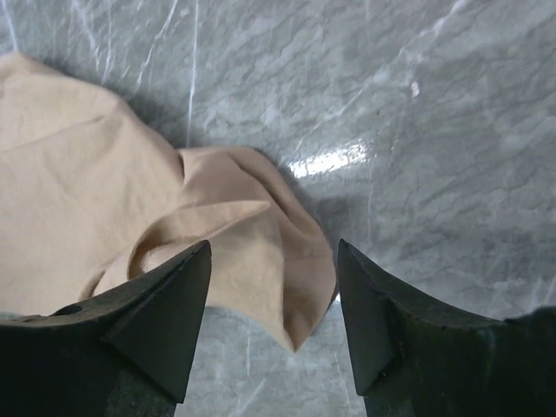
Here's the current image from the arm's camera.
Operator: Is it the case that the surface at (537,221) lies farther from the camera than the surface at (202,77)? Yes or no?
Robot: no
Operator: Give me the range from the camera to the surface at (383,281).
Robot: 0.098 m
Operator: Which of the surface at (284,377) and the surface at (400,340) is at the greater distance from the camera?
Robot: the surface at (284,377)
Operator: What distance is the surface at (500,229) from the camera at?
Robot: 0.163 m
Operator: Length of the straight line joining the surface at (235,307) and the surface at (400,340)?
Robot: 0.132 m
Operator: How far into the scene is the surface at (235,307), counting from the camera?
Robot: 0.185 m
